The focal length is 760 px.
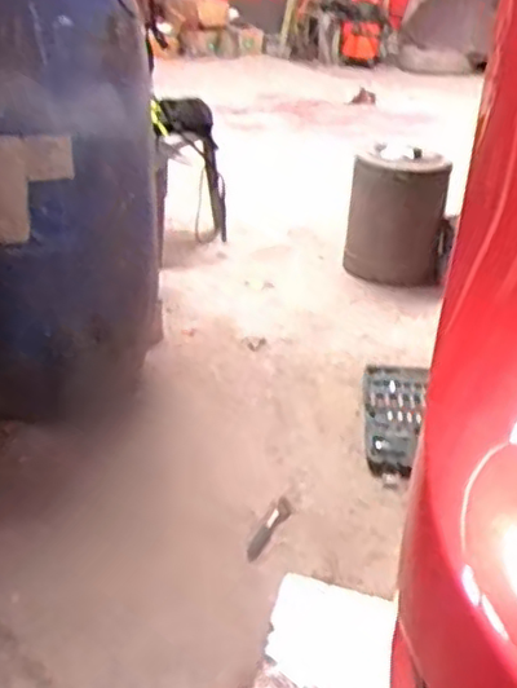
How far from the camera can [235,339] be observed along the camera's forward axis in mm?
2116

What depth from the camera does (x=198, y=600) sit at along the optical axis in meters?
1.256

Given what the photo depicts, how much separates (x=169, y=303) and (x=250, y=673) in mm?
1248

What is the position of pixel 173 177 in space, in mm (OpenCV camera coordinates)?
(-299, -587, 2645)

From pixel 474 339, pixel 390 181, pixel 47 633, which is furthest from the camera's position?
pixel 390 181

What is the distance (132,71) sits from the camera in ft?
5.023

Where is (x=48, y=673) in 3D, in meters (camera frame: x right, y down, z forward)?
(-0.303, 0.473, 1.136)

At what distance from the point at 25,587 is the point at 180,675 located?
31.5 centimetres

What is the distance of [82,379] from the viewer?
1677 mm

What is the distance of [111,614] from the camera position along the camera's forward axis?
4.004ft

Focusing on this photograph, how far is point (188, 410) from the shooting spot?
176.4cm

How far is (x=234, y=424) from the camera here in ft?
5.643

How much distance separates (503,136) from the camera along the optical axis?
400 millimetres

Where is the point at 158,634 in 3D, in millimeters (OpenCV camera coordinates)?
(-152, 439, 1190)

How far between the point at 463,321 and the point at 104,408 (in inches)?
54.52

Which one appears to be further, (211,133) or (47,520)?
(211,133)

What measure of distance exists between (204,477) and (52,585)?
0.368 meters

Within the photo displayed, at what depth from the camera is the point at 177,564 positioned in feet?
4.293

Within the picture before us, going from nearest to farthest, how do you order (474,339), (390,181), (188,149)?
(474,339) → (390,181) → (188,149)

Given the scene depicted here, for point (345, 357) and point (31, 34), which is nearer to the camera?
point (31, 34)

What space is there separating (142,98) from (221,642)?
1065 millimetres

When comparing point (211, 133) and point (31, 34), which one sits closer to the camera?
point (31, 34)

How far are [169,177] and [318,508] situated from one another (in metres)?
1.587
